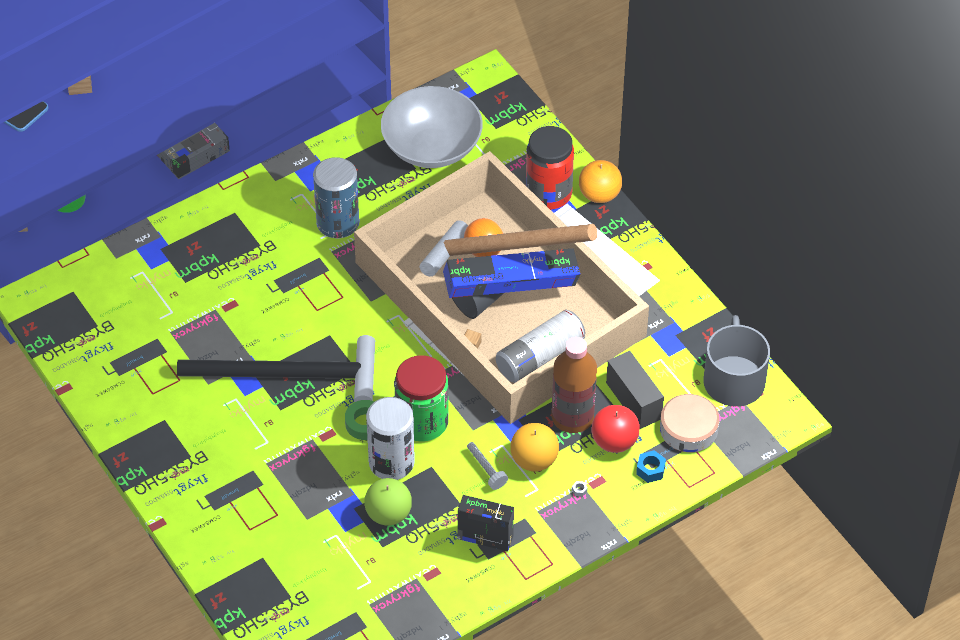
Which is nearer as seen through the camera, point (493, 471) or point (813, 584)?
point (493, 471)

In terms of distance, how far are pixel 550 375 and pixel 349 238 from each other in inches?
16.98

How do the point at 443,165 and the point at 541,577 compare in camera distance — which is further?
the point at 443,165

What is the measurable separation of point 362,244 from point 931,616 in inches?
50.72

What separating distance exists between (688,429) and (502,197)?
0.521m

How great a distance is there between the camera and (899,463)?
176.49 inches

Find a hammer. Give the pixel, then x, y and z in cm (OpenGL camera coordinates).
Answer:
[294,368], at (-27.3, -7.1, -401.8)

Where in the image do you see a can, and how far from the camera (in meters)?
[689,423], 3.947 meters

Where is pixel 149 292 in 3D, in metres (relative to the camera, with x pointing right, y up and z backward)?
(-0.500, 0.042, -4.132)

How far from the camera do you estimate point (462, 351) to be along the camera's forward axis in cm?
399.6

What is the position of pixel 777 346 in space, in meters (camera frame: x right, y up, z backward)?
(0.510, -0.045, -4.683)

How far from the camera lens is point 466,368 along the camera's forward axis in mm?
4017

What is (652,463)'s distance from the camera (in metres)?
3.946

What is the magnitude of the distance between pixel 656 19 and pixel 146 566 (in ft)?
4.254

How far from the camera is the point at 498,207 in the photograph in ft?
13.877

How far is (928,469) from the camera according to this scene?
4.403 m

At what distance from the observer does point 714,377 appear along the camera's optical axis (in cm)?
397.6

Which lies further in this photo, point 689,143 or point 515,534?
point 689,143

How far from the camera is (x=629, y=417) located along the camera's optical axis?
12.869 feet
